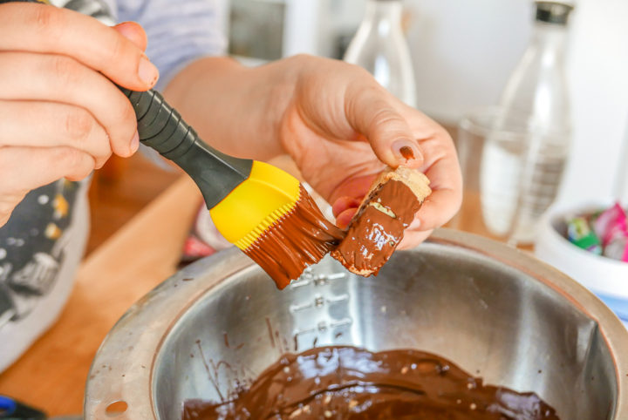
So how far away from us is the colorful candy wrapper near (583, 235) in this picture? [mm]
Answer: Approx. 662 millimeters
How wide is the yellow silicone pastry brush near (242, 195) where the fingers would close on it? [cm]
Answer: Approx. 4 centimeters
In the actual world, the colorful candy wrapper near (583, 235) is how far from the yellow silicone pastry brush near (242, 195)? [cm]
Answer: Approx. 28 centimeters
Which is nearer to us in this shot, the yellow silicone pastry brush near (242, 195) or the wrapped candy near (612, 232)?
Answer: The yellow silicone pastry brush
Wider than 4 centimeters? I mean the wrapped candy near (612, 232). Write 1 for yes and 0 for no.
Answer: 0
